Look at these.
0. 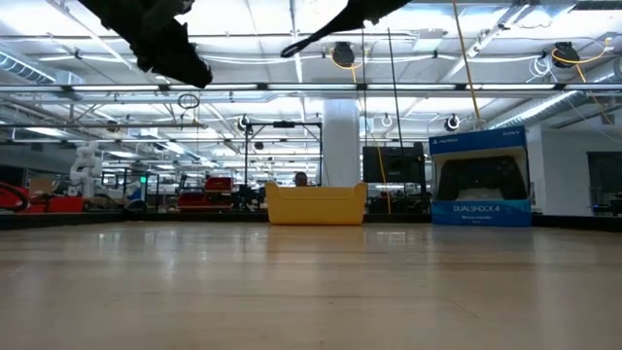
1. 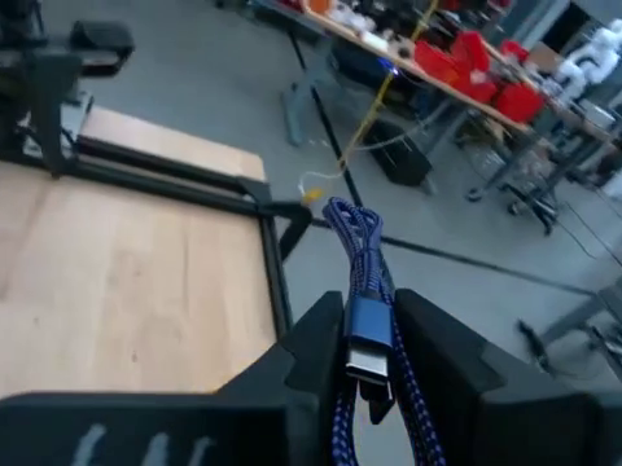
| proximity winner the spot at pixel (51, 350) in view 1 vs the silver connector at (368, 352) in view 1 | The silver connector at (368, 352) in view 1. |
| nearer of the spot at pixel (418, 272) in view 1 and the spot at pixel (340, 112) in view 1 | The spot at pixel (418, 272) in view 1. |
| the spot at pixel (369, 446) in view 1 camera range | 1.48 m. |
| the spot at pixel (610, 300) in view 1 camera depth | 2.24 m. |
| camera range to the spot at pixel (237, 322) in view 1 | 0.53 m. |
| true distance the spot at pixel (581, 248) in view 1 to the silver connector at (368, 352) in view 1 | 4.69 m. |
